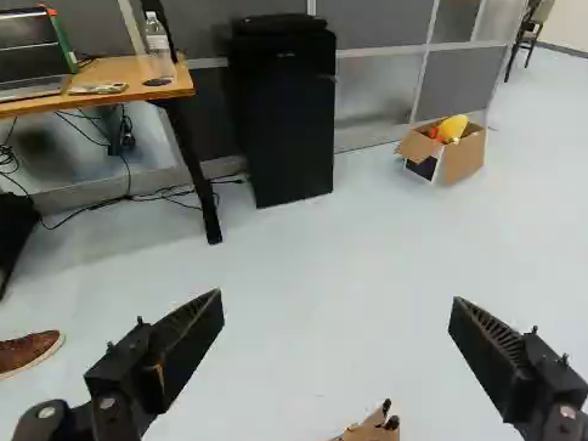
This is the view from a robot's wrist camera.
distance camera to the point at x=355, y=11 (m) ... 1.48
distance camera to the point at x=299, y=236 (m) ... 1.40
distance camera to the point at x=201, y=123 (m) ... 1.59
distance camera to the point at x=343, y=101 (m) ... 1.78
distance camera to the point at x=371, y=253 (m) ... 1.28
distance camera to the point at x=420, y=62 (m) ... 1.80
